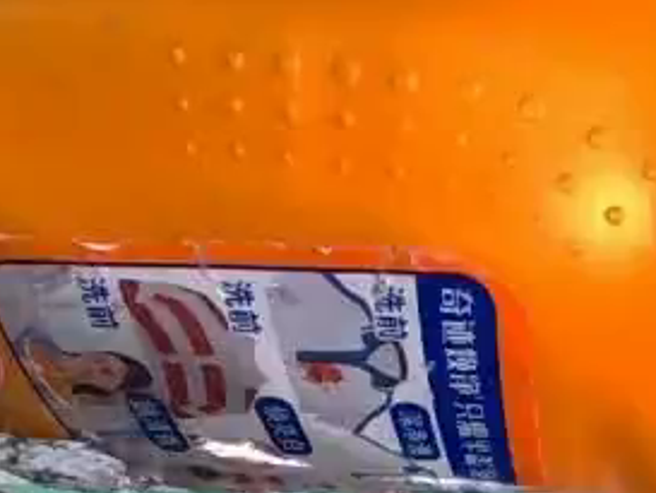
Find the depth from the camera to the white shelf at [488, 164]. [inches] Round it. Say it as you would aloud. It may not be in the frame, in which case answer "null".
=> null
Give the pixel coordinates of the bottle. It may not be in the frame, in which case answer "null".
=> [606, 217]
